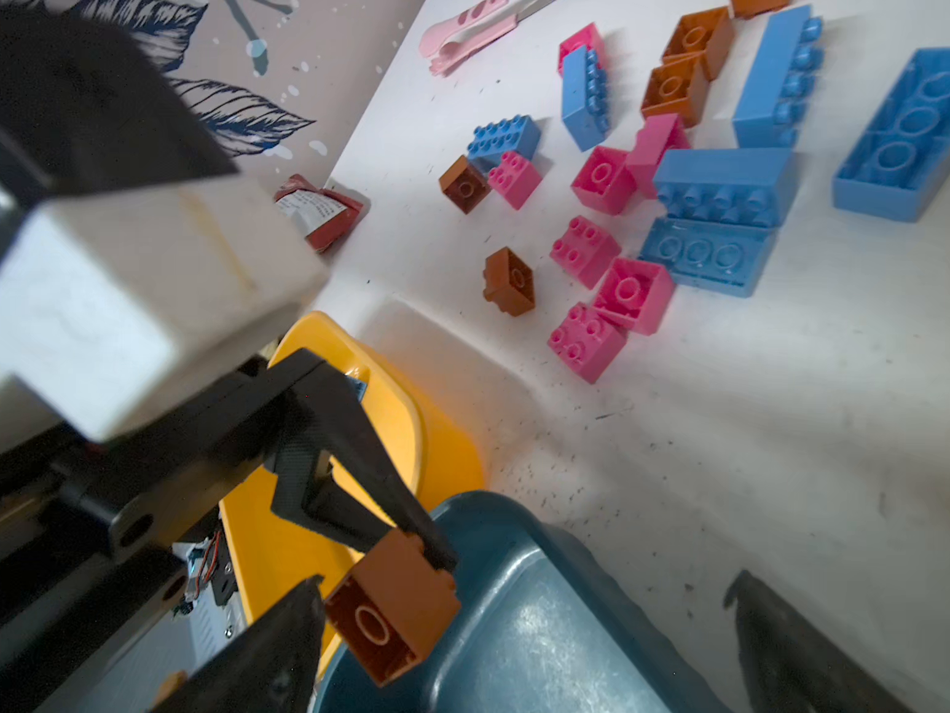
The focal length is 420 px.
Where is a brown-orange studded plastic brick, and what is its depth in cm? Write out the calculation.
Location: (394, 605)
Edges: (357, 563), (431, 651)
Size in the image = √((431 − 357)² + (651 − 563)²) = 115 px
Real size ≈ 3.2 cm
Distance = focal length × real size ÷ size in the image = 420 × 3.2 ÷ 115 = 11.7 cm
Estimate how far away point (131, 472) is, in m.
0.096
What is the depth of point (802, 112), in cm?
22.0
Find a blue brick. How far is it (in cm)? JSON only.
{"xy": [907, 152], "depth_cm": 17.1}
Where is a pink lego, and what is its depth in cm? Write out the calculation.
Location: (587, 342)
Edges: (561, 323), (611, 361)
Size in the image = √((611 − 561)² + (361 − 323)²) = 63 px
Real size ≈ 3.6 cm
Distance = focal length × real size ÷ size in the image = 420 × 3.6 ÷ 63 = 24.0 cm
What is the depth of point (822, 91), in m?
0.222
